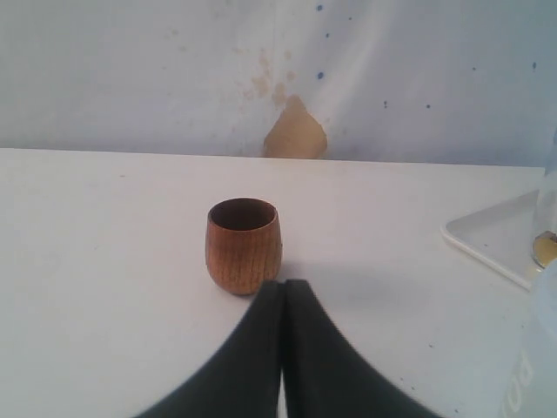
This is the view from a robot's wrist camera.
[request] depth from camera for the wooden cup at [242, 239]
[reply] 37.4 cm
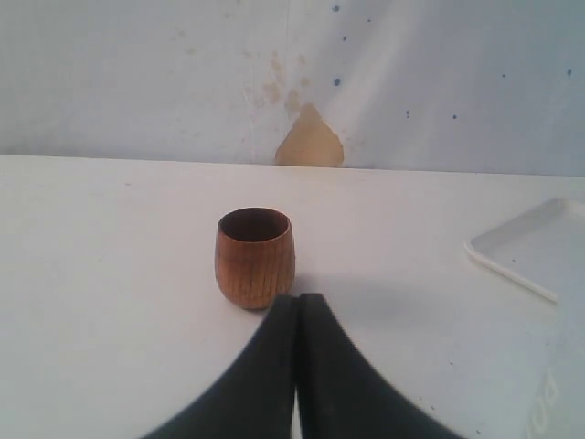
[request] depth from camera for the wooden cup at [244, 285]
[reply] 38.5 cm
